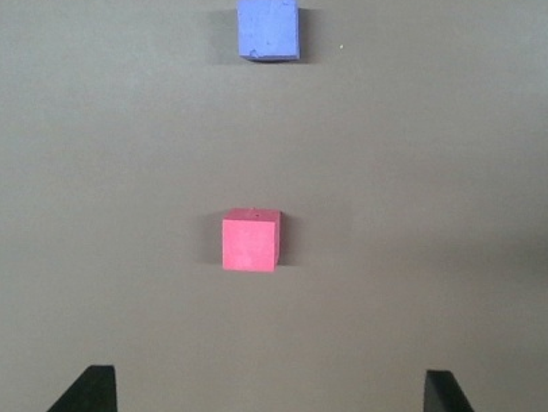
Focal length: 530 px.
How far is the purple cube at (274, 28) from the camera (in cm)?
55.7
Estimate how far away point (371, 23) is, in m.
0.60
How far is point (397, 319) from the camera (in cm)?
66.1
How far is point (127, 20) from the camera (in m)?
0.60
